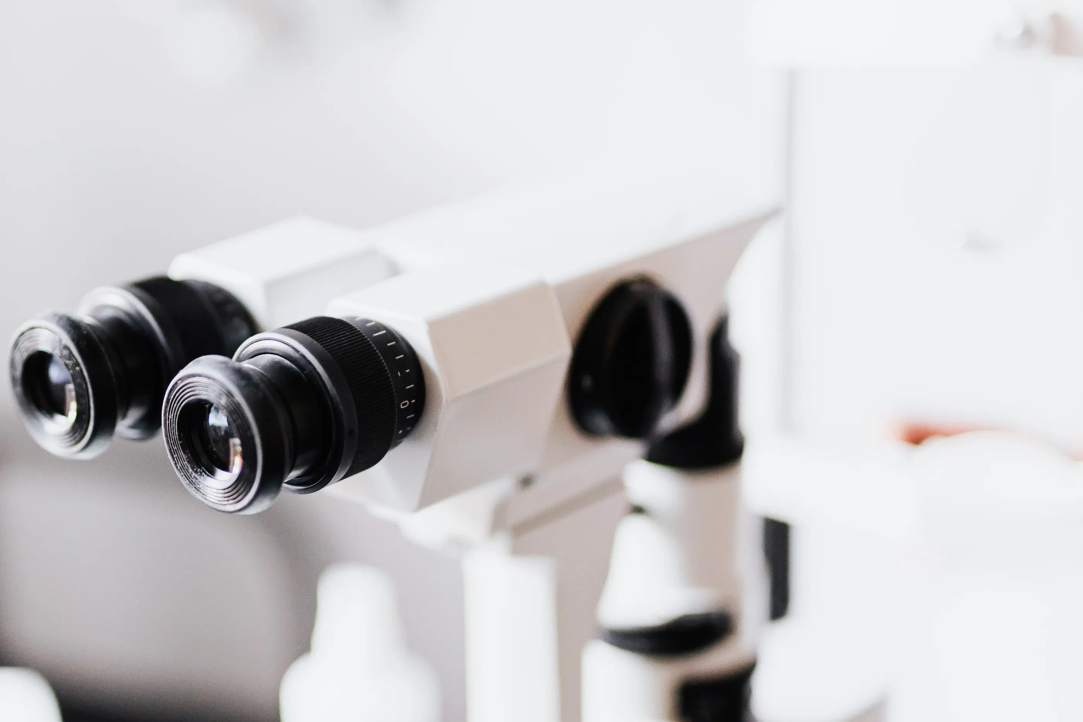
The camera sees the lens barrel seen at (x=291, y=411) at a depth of 54.1 cm.
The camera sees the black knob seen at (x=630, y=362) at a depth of 60.1 cm.
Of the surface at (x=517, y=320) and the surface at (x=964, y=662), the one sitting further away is the surface at (x=964, y=662).
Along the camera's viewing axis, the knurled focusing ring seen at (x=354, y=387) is 54.1 cm out.
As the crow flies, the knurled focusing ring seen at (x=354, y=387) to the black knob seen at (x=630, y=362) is 9.5 cm.
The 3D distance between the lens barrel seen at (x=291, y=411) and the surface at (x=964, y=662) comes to 31.7 cm.
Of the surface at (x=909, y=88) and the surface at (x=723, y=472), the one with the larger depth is the surface at (x=909, y=88).
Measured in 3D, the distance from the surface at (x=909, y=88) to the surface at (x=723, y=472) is 23.6 cm.
